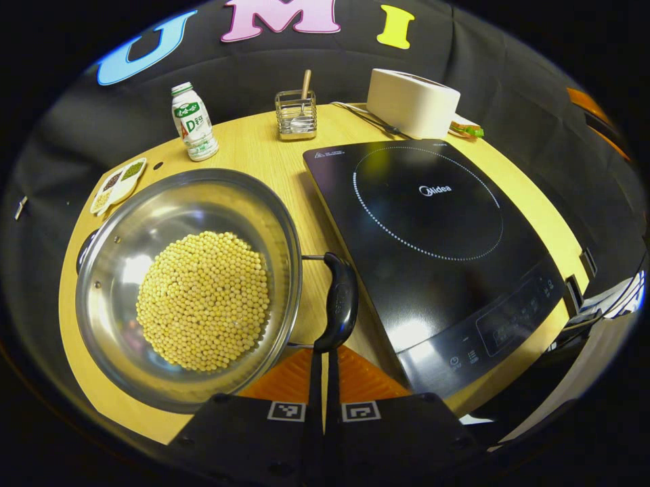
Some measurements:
> Is the black induction cooktop near <433, 230> farther from the camera than the small drink bottle near <193, 122>?
[a] No [b] Yes
a
> Using depth, how far is the small drink bottle near <193, 122> from the black induction cooktop near <433, 230>?
[a] 34.0 inches [b] 17.1 inches
b
> How far would I have to move to get from the white toaster near <413, 102> to the spot at pixel <152, 210> in a straight line?
[a] 170.8 inches [b] 82.9 inches [c] 40.3 inches [d] 19.5 inches
d
> Okay, the spot at pixel <152, 210> versus the white toaster near <413, 102>: which one's closer to the camera?
[a] the white toaster near <413, 102> [b] the spot at pixel <152, 210>
b
